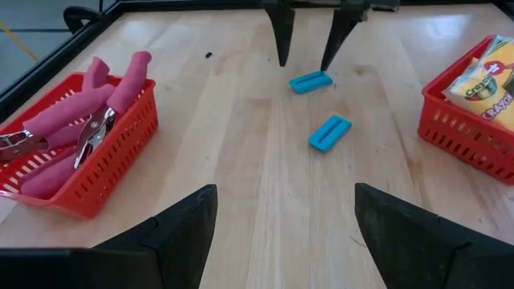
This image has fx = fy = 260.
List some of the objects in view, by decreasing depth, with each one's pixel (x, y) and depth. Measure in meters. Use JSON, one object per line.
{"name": "blue plastic piece", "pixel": [327, 136], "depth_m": 0.267}
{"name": "red plastic basket", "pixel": [483, 144], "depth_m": 0.219}
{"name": "red plastic basket", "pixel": [83, 195], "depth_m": 0.213}
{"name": "yellow crayon package", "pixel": [475, 91], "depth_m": 0.205}

